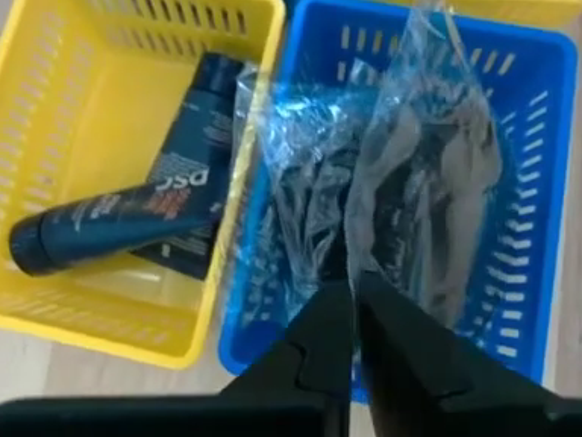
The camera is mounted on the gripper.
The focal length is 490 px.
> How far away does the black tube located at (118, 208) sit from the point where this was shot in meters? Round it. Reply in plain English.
Around 0.21 meters.
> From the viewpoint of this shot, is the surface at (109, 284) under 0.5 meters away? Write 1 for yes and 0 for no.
1
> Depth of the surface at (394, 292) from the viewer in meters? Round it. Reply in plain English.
Somewhere near 0.09 meters.
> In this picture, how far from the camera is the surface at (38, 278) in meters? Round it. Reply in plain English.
Looks like 0.23 meters.
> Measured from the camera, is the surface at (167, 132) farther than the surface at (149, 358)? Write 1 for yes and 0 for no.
1
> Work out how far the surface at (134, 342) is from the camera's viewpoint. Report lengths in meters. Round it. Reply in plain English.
It's 0.18 meters away.
